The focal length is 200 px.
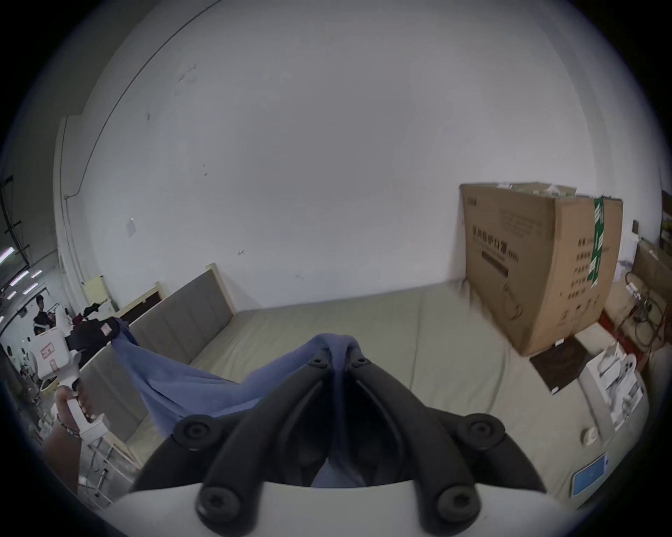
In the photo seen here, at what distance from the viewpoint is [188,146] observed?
90.4 cm

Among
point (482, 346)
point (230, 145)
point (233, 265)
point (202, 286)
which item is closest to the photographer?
point (482, 346)

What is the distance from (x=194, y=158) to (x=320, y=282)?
1150 millimetres

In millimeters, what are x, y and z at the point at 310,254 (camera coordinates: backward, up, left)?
(-1067, 79, 135)

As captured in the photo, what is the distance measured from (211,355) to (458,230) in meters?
1.458

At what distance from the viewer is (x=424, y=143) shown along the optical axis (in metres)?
0.752

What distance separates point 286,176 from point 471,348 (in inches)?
43.39

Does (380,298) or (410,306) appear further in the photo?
(380,298)

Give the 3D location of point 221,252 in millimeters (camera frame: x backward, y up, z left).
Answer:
(-1163, 105, 751)

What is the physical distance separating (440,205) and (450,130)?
385 mm

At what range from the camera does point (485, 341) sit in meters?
0.551

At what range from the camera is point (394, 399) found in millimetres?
62

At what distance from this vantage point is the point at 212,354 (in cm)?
87.5

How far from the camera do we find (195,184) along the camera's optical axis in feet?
3.296

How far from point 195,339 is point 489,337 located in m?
1.415

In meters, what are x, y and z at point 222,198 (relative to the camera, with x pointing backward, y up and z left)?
(-1.016, 0.423, 0.675)

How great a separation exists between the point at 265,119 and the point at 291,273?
883mm

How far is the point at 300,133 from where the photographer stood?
821 mm

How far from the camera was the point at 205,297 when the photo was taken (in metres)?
1.066

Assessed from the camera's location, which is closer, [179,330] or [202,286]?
[179,330]

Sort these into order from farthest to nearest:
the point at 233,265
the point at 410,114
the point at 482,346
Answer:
the point at 233,265 > the point at 410,114 > the point at 482,346

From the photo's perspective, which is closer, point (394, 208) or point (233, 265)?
point (394, 208)

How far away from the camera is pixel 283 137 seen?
2.755 feet
